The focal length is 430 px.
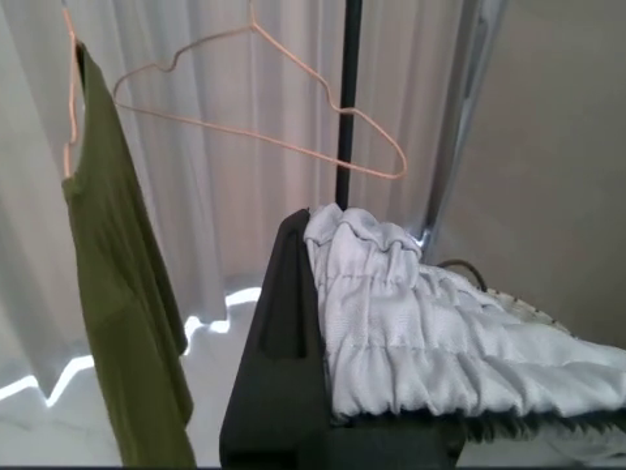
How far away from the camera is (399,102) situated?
1.592 meters

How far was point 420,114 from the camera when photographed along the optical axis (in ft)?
5.549

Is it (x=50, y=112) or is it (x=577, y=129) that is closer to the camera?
(x=50, y=112)

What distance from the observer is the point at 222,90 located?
1.160 metres

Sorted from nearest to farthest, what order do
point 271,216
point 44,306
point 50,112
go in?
1. point 50,112
2. point 44,306
3. point 271,216

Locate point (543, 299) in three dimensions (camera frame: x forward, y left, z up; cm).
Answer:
(147.3, -76.4, -21.7)

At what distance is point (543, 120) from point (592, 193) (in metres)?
0.256

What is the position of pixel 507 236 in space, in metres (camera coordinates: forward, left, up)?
(1.517, -0.668, -0.008)

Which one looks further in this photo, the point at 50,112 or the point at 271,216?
the point at 271,216

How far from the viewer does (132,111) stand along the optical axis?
1.018 meters

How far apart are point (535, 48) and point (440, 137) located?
0.533 meters

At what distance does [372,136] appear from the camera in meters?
1.563

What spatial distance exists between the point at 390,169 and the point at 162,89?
97.1cm

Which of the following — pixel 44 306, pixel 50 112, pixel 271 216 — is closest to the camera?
pixel 50 112

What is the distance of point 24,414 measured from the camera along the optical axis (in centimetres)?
114.5

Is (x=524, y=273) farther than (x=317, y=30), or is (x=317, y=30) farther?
(x=524, y=273)

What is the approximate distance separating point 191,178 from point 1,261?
53.6cm

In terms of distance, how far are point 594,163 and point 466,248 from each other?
0.540 meters

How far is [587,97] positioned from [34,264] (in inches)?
61.32

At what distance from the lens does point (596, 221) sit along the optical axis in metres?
1.265

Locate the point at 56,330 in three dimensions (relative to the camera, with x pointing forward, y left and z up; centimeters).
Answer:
(120.2, 76.7, -28.8)

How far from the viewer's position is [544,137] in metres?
1.334

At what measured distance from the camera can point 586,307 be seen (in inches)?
53.43
